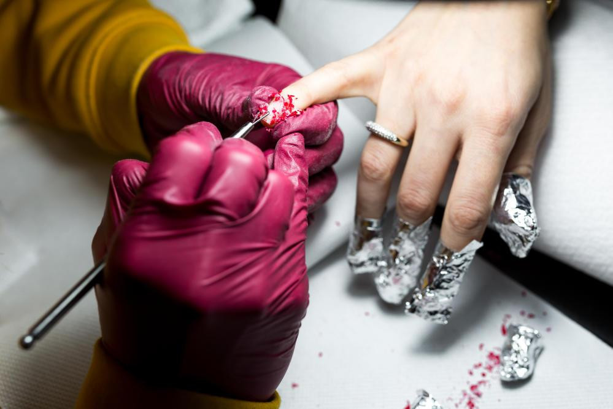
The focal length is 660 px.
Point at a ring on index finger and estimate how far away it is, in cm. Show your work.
Position in the image: (385, 134)
Edges: (366, 123), (407, 145)
Size in the image = √((407 − 366)² + (145 − 123)²) = 47 px
True size ≈ 2.2 cm
Distance from the camera = focal length × true size ÷ size in the image = 660 × 2.2 ÷ 47 = 30.9 cm
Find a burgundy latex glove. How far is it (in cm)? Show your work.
Position in the image: (205, 262)
Edges: (195, 390), (215, 129)
Size in the image = √((215 − 195)² + (390 − 129)²) = 262 px
True size ≈ 9.3 cm
Distance from the camera = focal length × true size ÷ size in the image = 660 × 9.3 ÷ 262 = 23.4 cm
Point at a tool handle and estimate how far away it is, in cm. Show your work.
Position in the image: (62, 306)
Edges: (21, 347), (105, 263)
Size in the image = √((105 − 21)² + (347 − 263)²) = 119 px
True size ≈ 4.0 cm
Distance from the camera = focal length × true size ÷ size in the image = 660 × 4.0 ÷ 119 = 22.2 cm
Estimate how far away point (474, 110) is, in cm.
30.2
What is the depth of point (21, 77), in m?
0.384
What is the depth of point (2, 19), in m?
0.370
